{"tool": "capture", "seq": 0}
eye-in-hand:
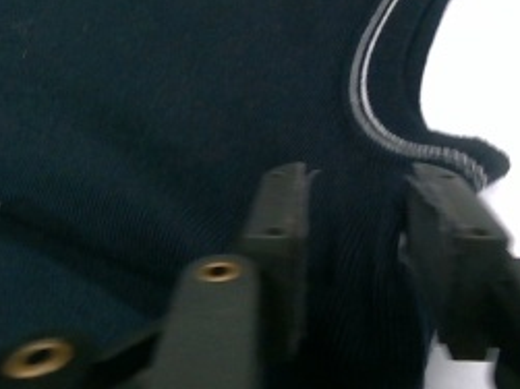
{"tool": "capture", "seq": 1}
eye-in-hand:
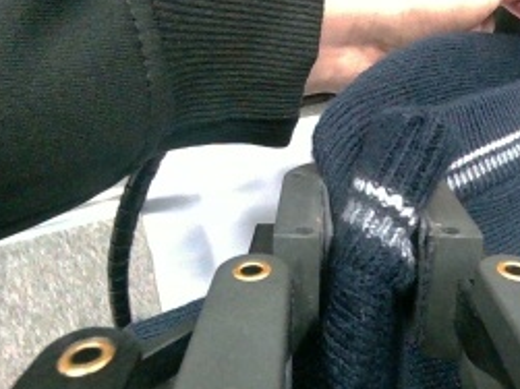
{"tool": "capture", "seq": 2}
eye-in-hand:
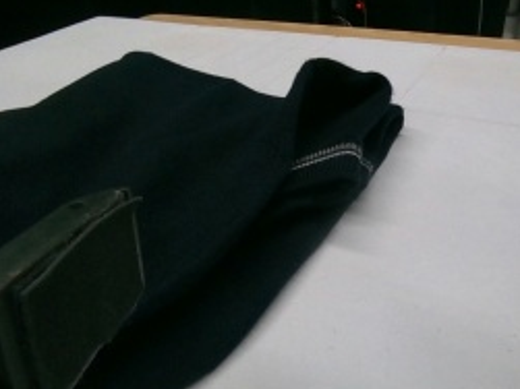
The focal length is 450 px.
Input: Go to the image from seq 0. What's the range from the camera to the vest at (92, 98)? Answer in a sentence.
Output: The distance between the lens and the vest at (92, 98) is 20.5 cm.
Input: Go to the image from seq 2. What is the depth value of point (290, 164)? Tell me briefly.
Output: Point (290, 164) sits 23.4 cm from the camera.
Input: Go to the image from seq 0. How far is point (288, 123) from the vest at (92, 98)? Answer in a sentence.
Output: Taking depth into account, point (288, 123) and the vest at (92, 98) are 8.8 cm apart.
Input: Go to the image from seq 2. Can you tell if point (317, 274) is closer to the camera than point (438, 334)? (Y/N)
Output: N.
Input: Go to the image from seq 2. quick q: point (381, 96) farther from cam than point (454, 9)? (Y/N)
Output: N.
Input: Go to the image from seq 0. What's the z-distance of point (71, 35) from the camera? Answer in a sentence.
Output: From the look of it, point (71, 35) is 23.5 cm from the camera.
